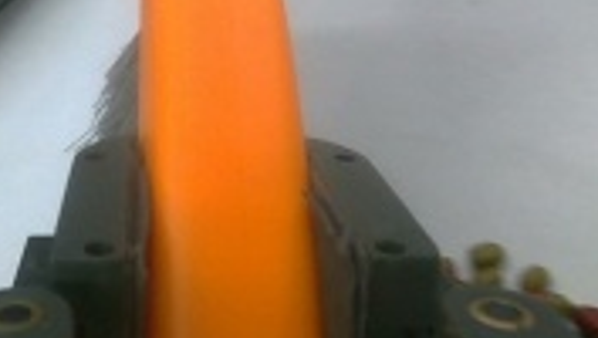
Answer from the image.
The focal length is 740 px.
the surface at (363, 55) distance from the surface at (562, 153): 0.046 m
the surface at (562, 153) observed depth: 0.142 m
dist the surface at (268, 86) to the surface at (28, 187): 0.107 m
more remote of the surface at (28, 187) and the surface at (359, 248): the surface at (28, 187)
